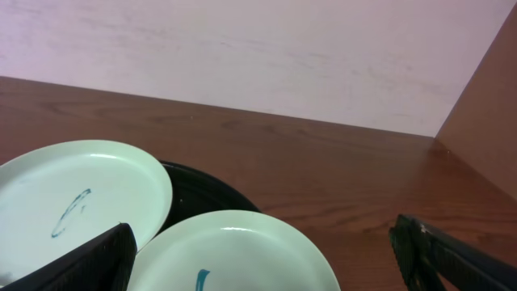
forward end effector travel left to the pale plate near [230, 250]: 12.4 centimetres
the pale plate near [230, 250] side relative to gripper (left/right): Left
